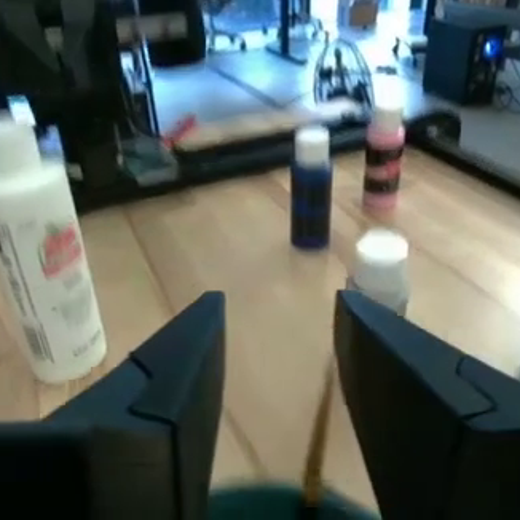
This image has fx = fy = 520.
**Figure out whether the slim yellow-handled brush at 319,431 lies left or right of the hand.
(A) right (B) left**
(A)

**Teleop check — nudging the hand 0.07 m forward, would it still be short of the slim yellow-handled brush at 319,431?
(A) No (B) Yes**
(B)

